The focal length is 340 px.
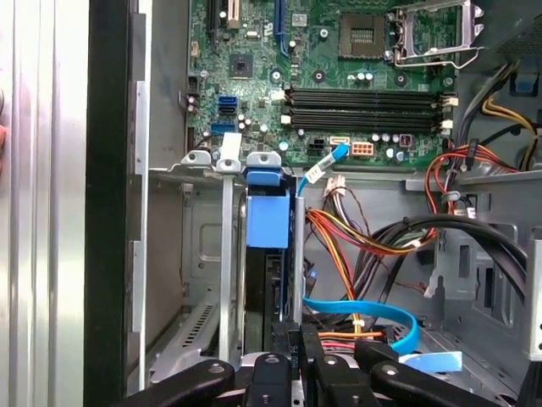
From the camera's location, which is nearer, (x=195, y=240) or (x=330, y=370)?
(x=330, y=370)

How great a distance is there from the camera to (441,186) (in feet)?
0.964

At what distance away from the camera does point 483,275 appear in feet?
1.042

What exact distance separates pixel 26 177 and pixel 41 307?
0.132 meters

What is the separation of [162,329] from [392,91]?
0.278 meters

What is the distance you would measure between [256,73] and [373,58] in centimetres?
10.9

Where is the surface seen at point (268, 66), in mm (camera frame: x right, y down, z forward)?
(-3, -131, 310)

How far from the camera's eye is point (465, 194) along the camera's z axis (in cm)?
28.5

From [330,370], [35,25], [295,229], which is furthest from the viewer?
[35,25]

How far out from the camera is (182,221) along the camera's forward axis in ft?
1.069

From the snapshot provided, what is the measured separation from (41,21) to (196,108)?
183 mm

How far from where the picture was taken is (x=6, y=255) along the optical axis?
33.4 cm

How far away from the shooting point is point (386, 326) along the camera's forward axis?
0.312 meters

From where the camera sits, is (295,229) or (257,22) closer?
(295,229)

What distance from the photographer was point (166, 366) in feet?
0.625

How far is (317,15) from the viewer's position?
309 mm

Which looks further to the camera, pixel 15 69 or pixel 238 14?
pixel 15 69

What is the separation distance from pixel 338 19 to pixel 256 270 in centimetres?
25.6

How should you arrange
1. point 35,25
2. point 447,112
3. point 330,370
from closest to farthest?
point 330,370, point 447,112, point 35,25

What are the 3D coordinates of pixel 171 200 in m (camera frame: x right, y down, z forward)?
(-0.085, -0.006, 0.285)

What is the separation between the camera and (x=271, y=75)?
310mm

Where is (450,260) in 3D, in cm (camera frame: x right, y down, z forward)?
(14.5, 4.3, 27.0)

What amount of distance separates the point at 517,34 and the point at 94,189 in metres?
0.306
